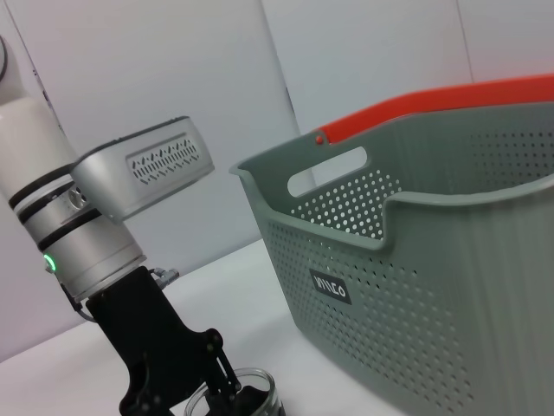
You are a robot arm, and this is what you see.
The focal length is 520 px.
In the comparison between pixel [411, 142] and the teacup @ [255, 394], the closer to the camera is the teacup @ [255, 394].
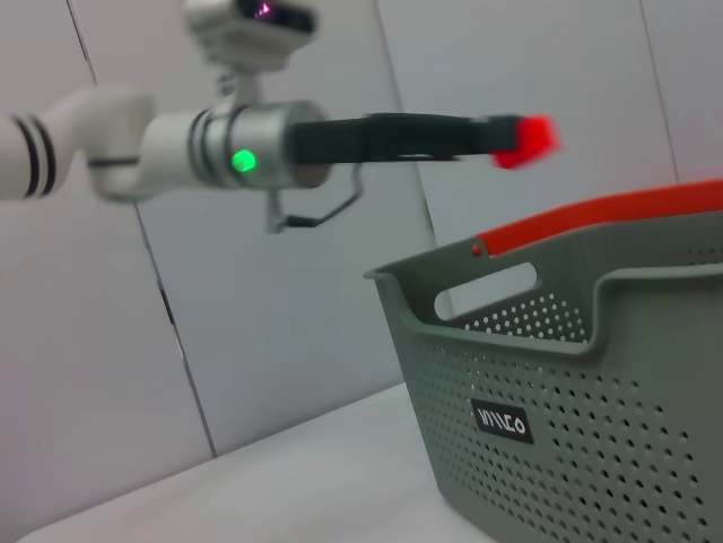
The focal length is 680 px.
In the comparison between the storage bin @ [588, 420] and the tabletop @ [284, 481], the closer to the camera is the storage bin.
